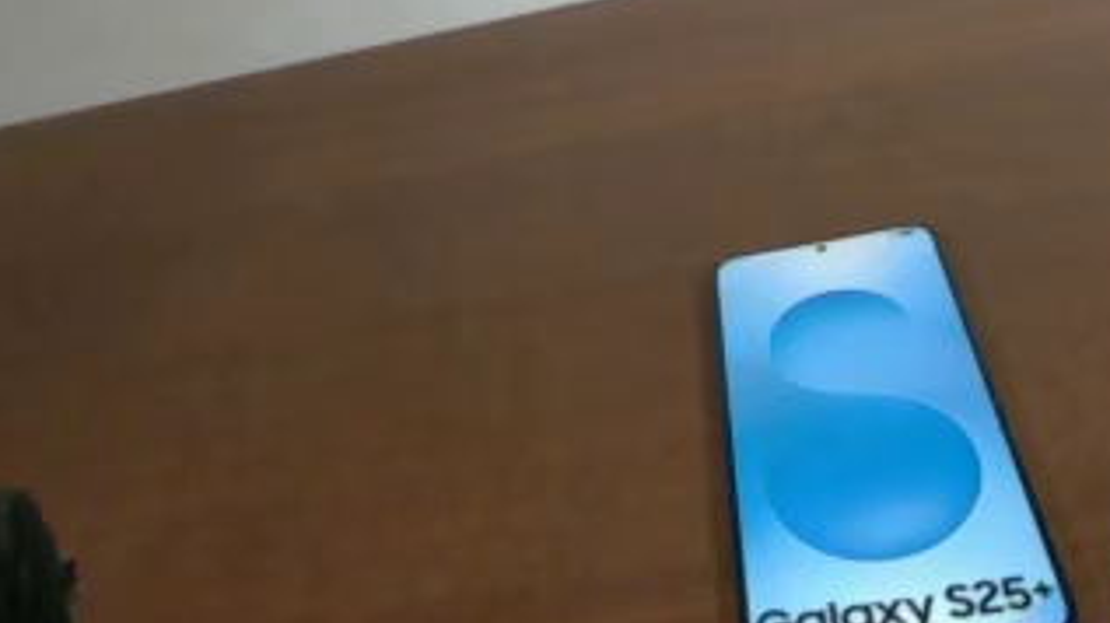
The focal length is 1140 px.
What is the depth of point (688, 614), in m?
0.28
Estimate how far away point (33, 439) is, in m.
0.41
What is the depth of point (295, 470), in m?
0.36
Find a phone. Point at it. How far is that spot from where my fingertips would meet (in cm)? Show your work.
Where the fingertips would meet: pixel (593, 548), depth ≈ 9.5 cm
Phone: pixel (901, 568), depth ≈ 27.7 cm
Forward = object depth - fingertip depth = 27.7 - 9.5 = 18.2 cm
Right of the fingertips ≈ 7.3 cm
Down from the fingertips ≈ 7.0 cm
Straight-line distance = √(forward² + right² + down²) = √(18.2² + 7.3² + 7.0²) = 20.8 cm
